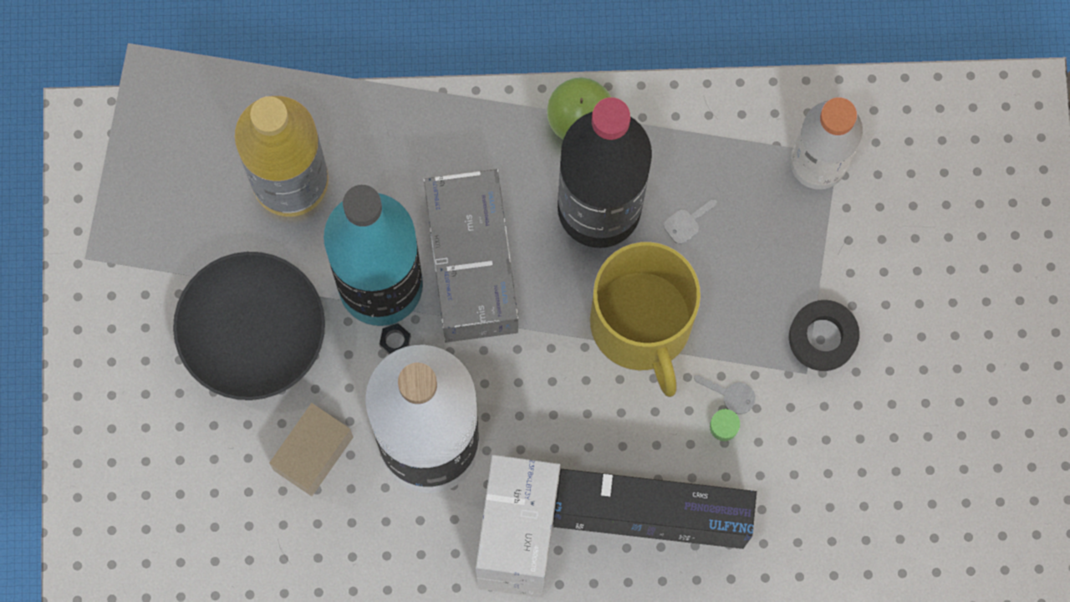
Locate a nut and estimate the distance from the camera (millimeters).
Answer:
[389,331], 2380 millimeters

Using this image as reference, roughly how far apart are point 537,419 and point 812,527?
259mm

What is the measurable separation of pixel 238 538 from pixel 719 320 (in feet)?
1.531

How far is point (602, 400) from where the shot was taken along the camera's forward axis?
2.382 meters

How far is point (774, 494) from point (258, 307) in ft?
1.595

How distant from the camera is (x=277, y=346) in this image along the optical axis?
2384 millimetres

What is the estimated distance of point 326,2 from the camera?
3289 millimetres

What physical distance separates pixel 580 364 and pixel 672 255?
0.150 m

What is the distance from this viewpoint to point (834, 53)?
129.15 inches

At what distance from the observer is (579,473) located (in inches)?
89.42

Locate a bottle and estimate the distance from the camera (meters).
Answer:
(374, 257), 2.184 meters

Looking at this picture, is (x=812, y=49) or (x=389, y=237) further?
(x=812, y=49)

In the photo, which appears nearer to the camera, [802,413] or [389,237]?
[389,237]

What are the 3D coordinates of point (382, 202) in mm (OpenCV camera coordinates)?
(-124, -80, 2191)

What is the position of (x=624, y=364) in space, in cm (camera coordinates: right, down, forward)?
(7.9, 5.6, 237.4)

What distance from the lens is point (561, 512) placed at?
2264mm

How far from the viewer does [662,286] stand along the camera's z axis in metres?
2.398

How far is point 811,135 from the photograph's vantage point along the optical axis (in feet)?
7.575

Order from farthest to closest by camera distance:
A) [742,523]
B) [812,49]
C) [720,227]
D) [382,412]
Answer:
[812,49]
[720,227]
[742,523]
[382,412]
